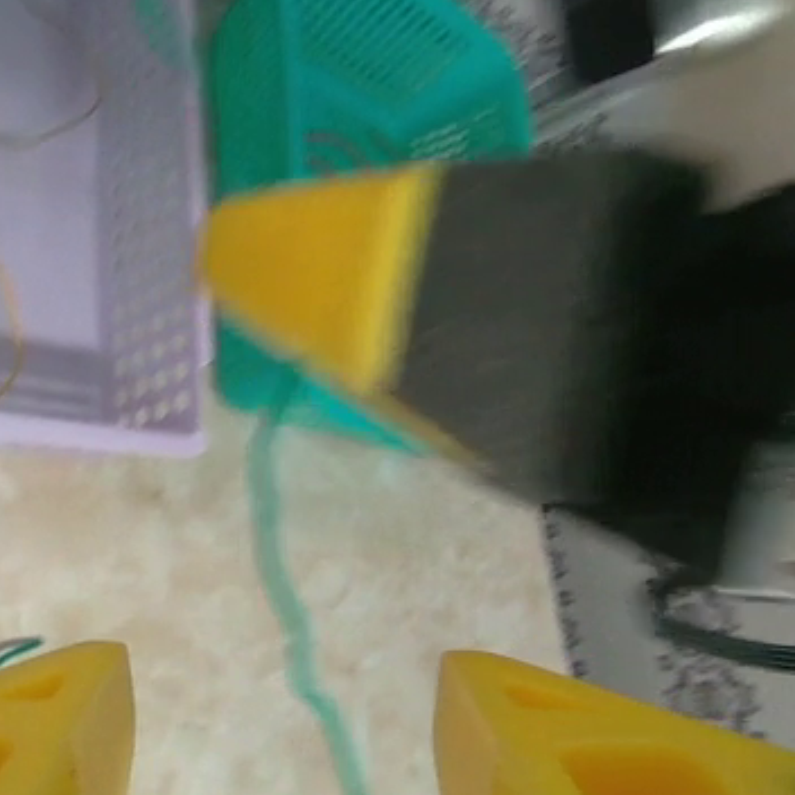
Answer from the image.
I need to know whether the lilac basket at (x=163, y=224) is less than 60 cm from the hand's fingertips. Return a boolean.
True
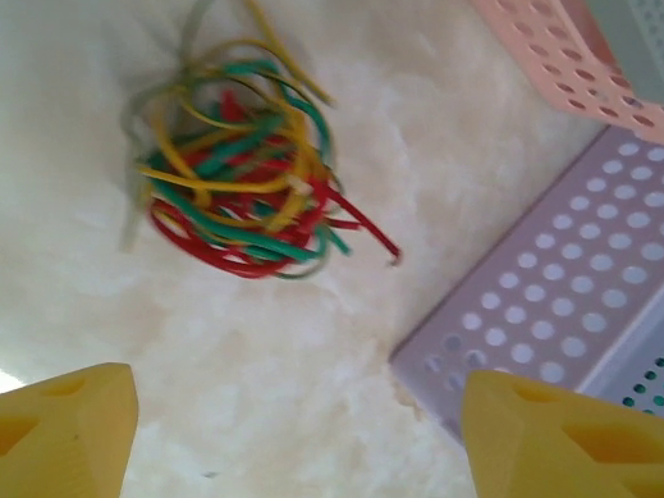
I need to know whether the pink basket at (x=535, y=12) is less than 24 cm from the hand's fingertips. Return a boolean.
True
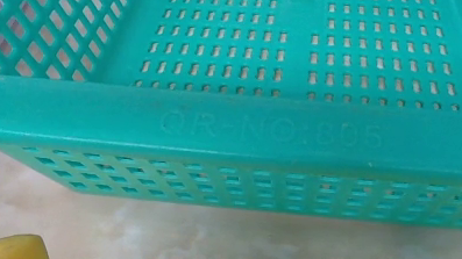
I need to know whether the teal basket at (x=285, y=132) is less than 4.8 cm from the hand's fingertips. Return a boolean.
True
